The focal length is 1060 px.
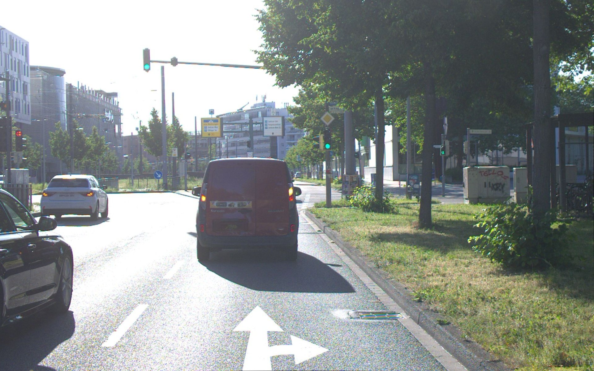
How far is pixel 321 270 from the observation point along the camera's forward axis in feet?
58.0

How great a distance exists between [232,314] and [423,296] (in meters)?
2.32

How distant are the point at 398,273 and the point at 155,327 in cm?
503

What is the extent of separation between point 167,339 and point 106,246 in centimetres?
1256

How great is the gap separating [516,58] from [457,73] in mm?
1296

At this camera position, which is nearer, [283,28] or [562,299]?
[562,299]

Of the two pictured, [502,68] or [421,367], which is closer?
[421,367]

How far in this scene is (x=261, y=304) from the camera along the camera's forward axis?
509 inches

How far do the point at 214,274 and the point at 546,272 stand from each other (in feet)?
17.9

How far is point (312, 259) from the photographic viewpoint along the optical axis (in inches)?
780

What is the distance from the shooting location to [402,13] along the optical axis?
21.7 m

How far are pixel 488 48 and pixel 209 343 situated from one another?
43.7 feet

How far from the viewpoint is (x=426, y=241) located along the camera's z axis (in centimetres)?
2052

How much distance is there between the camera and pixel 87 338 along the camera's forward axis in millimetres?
10270

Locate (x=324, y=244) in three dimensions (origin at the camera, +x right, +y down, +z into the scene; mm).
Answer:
(656, 1408, 24076)

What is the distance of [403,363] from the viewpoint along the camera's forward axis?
29.9 feet

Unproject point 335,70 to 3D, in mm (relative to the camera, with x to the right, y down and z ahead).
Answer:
(1213, -3337, 32046)

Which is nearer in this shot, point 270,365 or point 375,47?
point 270,365

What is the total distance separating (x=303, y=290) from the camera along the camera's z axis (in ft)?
48.3

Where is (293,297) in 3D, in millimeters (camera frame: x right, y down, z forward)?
(-27, 1515, 13965)

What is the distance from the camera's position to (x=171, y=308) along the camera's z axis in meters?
12.6

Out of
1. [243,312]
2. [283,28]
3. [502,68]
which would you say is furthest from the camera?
[283,28]

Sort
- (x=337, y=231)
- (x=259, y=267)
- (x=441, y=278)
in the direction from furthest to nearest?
1. (x=337, y=231)
2. (x=259, y=267)
3. (x=441, y=278)
